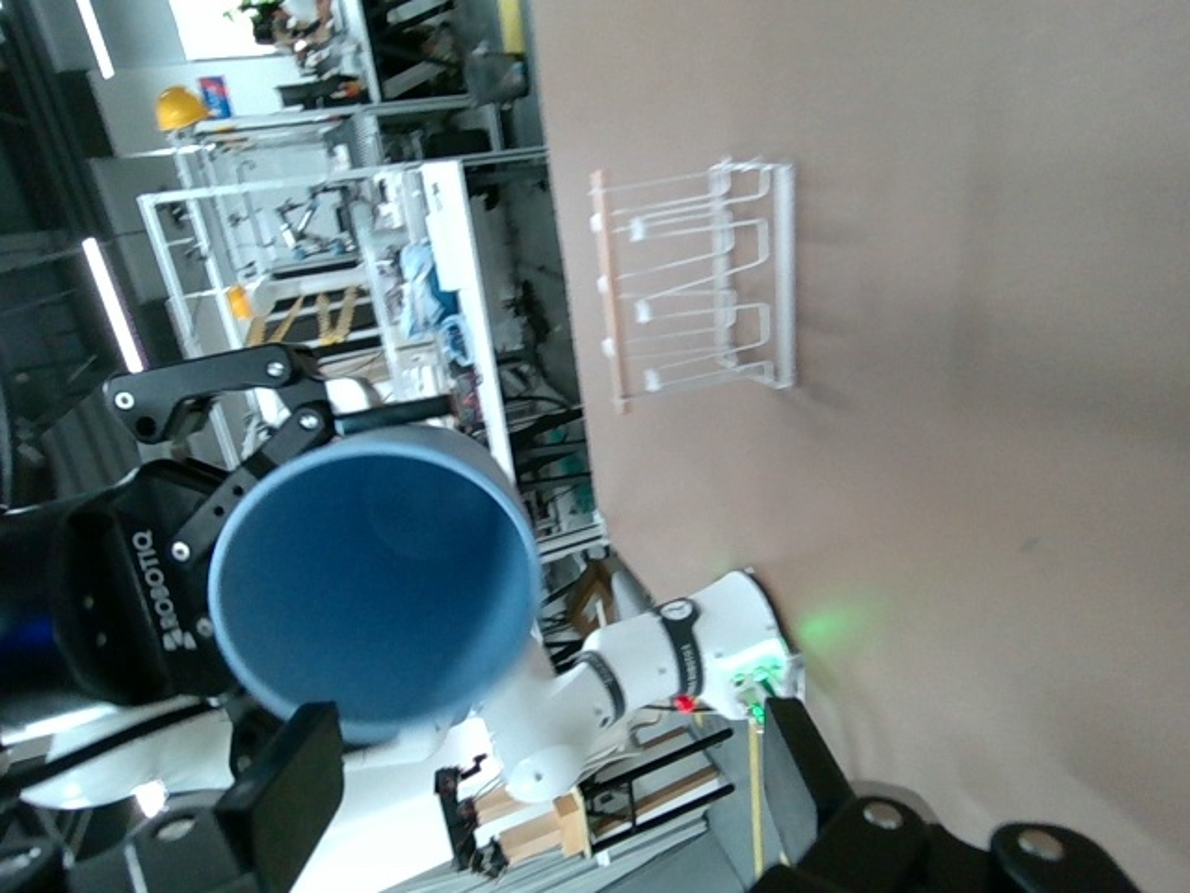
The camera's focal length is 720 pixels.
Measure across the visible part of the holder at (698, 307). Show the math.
Physical span: about 20.7 cm
Edges: (597, 290), (795, 275)
Span in pixels = sqrt((795 - 597)^2 + (290 - 275)^2) = 199 px
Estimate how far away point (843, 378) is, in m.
0.702
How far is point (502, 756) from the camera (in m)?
0.819
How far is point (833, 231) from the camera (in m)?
0.663
